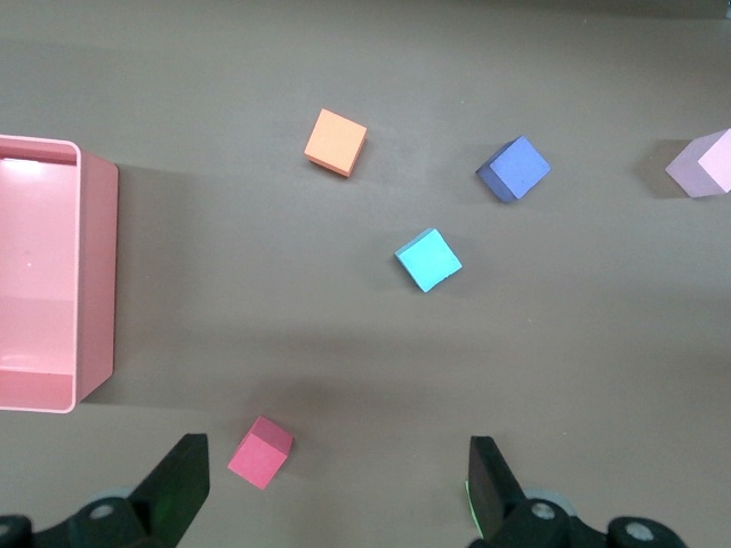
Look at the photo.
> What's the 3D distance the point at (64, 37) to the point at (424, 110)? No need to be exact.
roughly 48 cm
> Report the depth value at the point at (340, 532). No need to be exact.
roughly 67 cm
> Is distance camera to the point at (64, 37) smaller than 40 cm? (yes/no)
no
